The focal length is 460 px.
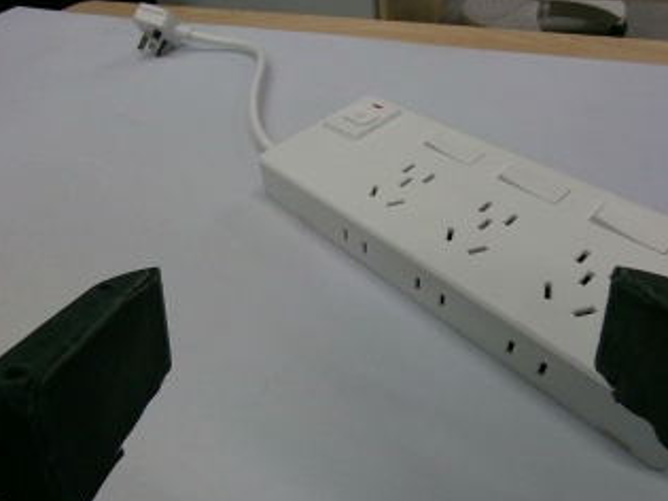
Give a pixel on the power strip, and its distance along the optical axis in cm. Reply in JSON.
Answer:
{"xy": [529, 253], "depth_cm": 17.7}

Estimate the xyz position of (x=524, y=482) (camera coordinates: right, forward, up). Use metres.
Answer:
(0.060, 0.143, -0.073)

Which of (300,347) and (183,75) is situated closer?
(300,347)

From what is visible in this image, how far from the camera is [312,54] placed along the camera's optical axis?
1.274 feet

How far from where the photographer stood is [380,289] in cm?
20.4

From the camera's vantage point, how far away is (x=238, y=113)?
13.06 inches

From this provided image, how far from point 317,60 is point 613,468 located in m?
0.34

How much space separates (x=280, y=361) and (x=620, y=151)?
0.22 meters

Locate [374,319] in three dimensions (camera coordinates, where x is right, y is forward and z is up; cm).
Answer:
(1.7, 19.3, -2.9)

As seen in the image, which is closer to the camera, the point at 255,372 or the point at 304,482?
the point at 304,482

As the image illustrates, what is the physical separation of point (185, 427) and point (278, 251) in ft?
0.30

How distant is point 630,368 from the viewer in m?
0.08

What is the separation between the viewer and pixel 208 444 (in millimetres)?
163

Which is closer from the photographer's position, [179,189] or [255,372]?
[255,372]

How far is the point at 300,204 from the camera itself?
9.28 inches

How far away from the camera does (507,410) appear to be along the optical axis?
6.28 inches

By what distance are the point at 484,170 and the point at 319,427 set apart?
0.14 meters

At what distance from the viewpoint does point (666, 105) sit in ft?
0.91
